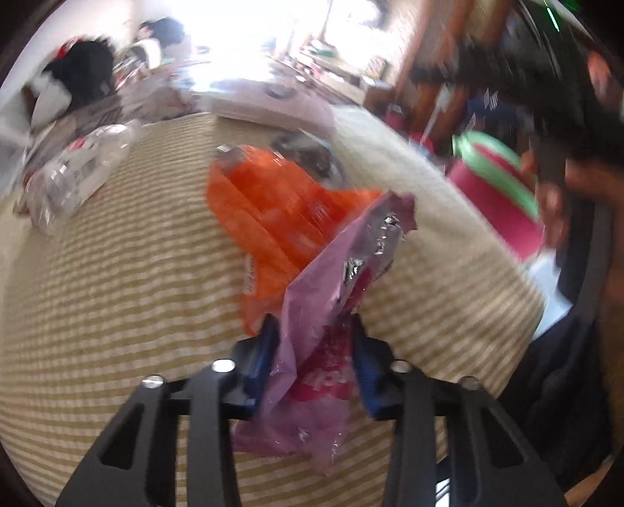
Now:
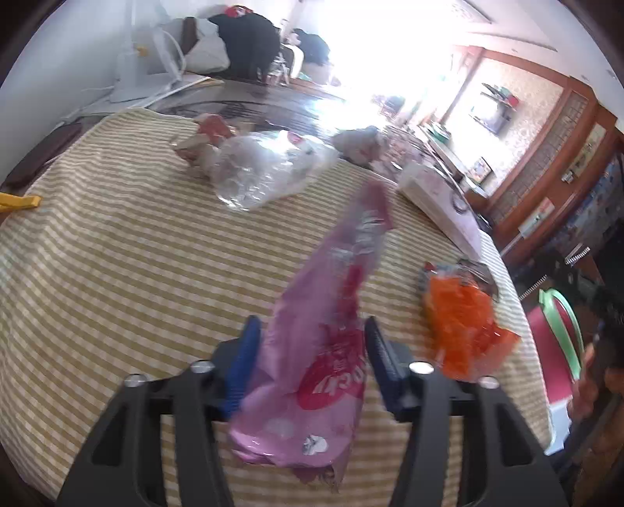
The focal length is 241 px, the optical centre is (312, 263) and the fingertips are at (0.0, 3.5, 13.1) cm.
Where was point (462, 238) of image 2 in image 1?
[297, 121]
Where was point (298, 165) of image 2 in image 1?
[78, 165]
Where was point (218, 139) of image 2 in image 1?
[28, 188]
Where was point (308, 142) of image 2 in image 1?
[91, 138]
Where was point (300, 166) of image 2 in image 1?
[81, 164]
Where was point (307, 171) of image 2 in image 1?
[95, 162]
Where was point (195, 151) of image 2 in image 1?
[26, 207]
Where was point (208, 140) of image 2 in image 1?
[29, 192]
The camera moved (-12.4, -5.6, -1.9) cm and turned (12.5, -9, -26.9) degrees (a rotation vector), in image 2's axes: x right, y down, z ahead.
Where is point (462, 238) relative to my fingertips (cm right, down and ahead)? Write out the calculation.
Match in image 1: (297, 121)
Lens distortion: too large to triangulate
Depth by eye ≈ 28.6 cm
Right of the camera ≈ 20.8 cm
Down from the camera ≈ -3.4 cm
From the fingertips = (right, down, depth) − fingertips = (20.8, -3.4, 28.6) − (0.0, 3.5, 13.1) = (20.8, -6.9, 15.5) cm
If I closed now, would that point be between the fingertips? no
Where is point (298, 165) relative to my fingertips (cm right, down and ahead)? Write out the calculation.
Match in image 1: (78, 165)
Lens distortion: too large to triangulate
Depth by eye ≈ 20.5 cm
Right of the camera ≈ -1.3 cm
Down from the camera ≈ -8.8 cm
From the fingertips = (right, down, depth) − fingertips = (-1.3, -8.8, 20.5) − (0.0, 3.5, 13.1) = (-1.3, -12.3, 7.4) cm
If I closed now, would that point be between the fingertips? no
